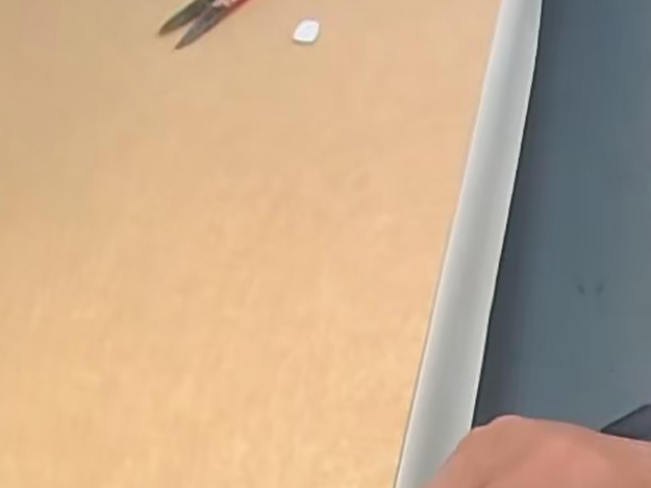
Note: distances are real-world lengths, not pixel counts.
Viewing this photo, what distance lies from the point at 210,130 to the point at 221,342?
12.7cm

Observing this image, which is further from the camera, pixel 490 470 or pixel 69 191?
pixel 69 191

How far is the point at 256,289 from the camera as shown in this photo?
38.4 cm

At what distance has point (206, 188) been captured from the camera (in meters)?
0.419

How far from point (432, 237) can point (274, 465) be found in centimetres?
13.3

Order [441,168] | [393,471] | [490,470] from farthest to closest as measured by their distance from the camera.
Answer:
[441,168] → [393,471] → [490,470]

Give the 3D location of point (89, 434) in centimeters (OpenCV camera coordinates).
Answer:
(-10.2, 8.2, 34.7)

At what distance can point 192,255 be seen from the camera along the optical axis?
39.5 centimetres

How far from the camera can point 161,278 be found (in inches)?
15.31

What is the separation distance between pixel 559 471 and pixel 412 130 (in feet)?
0.919

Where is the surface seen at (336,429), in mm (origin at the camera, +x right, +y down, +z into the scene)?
(5, 77, 342)

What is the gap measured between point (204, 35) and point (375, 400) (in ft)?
0.791

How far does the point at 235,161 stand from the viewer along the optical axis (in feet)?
1.406

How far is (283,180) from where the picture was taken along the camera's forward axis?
42.1 centimetres

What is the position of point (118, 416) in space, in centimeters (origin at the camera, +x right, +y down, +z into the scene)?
(-9.0, 7.5, 35.1)

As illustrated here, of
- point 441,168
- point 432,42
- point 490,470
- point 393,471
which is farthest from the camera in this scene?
point 432,42

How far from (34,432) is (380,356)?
15.4 centimetres

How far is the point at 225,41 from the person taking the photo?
1.521ft

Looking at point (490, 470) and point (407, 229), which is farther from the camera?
point (407, 229)

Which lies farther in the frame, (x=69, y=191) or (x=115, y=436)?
(x=69, y=191)

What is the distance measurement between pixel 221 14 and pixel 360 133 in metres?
0.120

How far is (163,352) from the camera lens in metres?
0.367

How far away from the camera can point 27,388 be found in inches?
14.14
